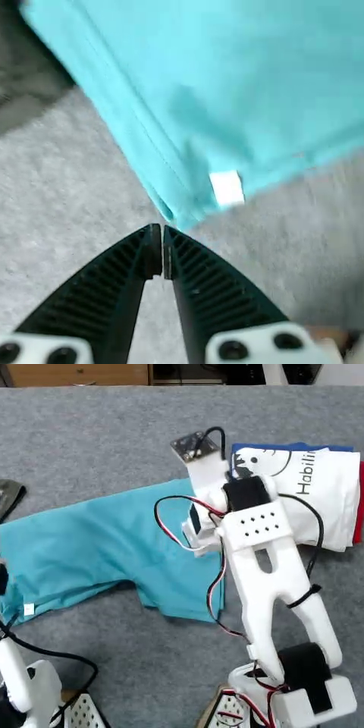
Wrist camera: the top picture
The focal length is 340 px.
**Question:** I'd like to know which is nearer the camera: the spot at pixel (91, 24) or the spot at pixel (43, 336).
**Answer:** spot at pixel (43, 336)

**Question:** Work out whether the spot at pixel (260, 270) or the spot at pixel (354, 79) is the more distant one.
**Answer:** spot at pixel (260, 270)

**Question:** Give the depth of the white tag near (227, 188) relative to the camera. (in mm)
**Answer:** 188

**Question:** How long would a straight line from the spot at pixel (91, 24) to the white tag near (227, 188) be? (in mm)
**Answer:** 109

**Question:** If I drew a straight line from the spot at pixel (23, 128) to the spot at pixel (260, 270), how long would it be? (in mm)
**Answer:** 159

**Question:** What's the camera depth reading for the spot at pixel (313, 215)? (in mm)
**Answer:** 194

